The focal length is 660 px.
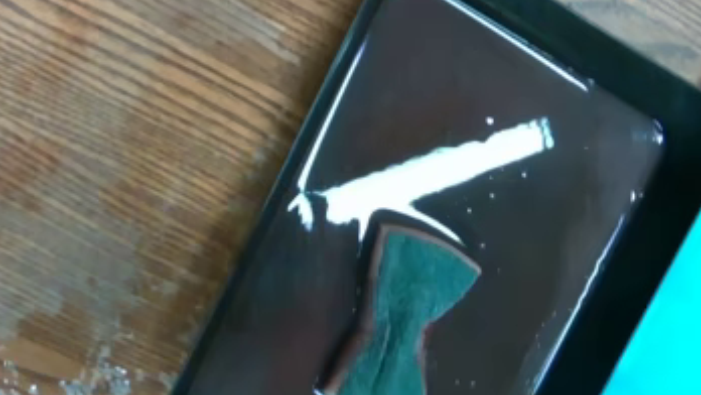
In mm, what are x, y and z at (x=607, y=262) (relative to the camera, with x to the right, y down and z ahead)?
(137, 35, 345)

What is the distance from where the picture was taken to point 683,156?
1.089ft

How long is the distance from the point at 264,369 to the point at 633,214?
0.686ft

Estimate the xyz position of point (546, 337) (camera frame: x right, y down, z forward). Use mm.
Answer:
(105, 75, 344)

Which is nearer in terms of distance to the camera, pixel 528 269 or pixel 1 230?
pixel 1 230

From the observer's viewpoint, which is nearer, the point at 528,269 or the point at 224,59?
the point at 224,59

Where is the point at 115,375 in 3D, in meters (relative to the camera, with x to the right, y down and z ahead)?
(-0.116, 0.088, 0.317)

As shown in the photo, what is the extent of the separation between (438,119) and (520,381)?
0.15m

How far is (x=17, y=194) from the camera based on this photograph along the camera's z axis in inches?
12.08

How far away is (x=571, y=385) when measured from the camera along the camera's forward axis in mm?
328

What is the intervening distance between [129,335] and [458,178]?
180mm

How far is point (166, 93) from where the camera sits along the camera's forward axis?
314 millimetres

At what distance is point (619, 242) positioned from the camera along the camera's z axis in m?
0.34

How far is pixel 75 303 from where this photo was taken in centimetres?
31.3

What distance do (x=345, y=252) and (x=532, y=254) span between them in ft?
0.32

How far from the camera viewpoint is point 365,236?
0.33m

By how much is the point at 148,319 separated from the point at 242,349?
1.90 inches

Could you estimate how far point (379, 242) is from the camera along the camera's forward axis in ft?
1.01

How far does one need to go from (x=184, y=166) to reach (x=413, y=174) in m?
0.11

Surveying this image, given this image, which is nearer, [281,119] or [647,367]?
[281,119]

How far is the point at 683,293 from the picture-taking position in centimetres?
35.3
